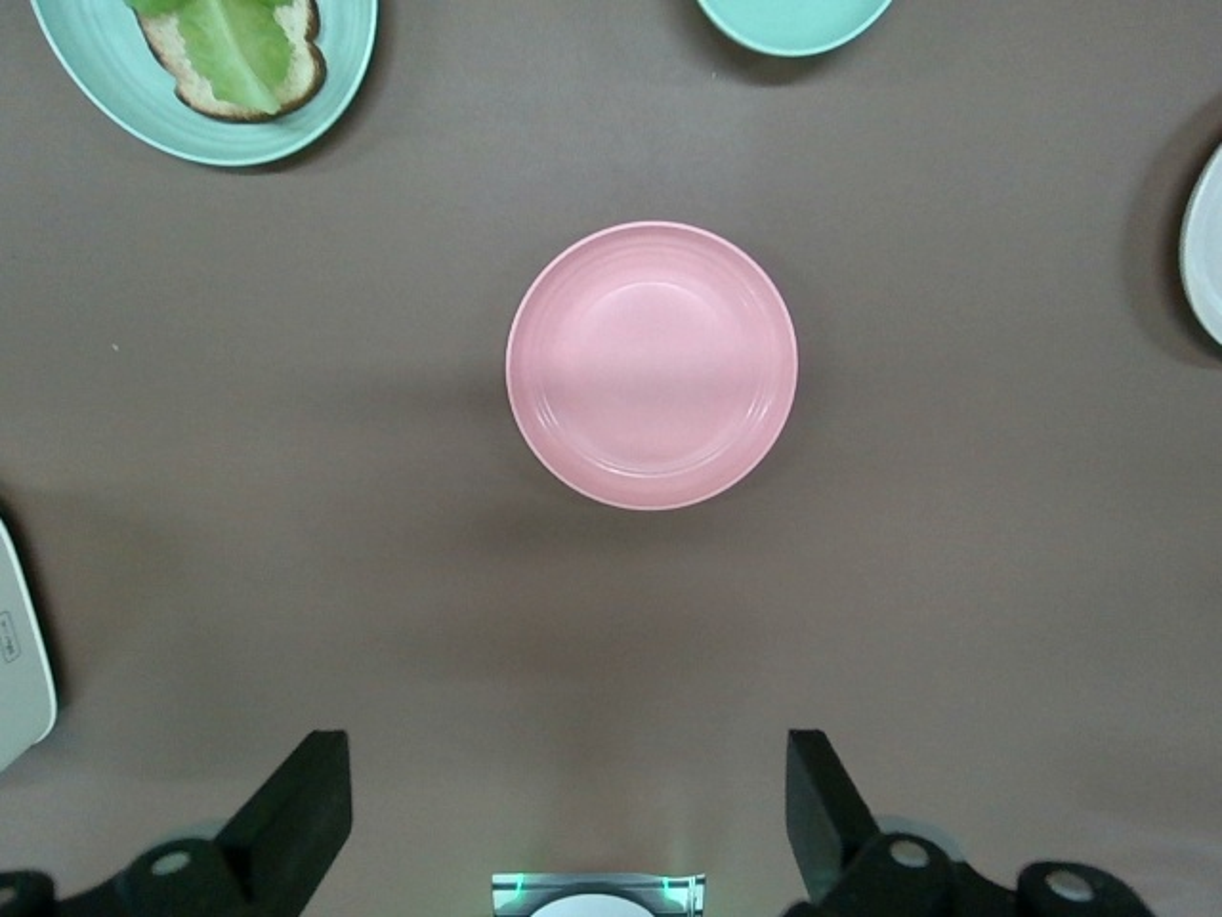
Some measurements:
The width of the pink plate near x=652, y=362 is 19.6 cm.
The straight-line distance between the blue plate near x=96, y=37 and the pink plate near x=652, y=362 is 39.4 cm.
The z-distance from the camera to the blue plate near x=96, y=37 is 44.3 cm.
